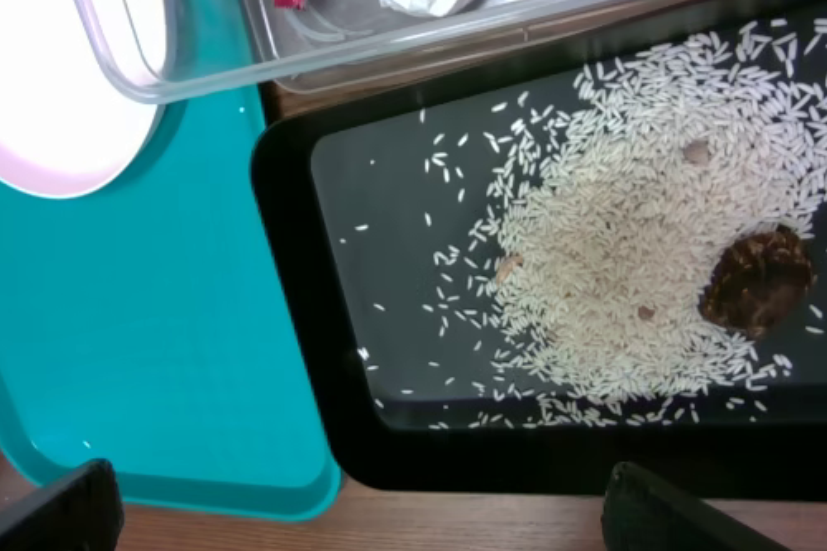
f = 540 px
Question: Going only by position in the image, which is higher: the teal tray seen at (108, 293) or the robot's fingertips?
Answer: the teal tray seen at (108, 293)

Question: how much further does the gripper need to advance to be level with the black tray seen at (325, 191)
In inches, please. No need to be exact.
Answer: 8 in

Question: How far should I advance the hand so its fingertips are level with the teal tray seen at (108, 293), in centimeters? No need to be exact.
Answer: 25 cm

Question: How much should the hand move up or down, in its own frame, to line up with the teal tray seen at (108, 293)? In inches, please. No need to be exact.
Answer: down: 3 in

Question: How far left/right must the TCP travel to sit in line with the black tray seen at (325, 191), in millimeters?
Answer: left: 19 mm

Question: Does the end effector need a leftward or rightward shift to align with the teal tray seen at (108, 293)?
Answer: left

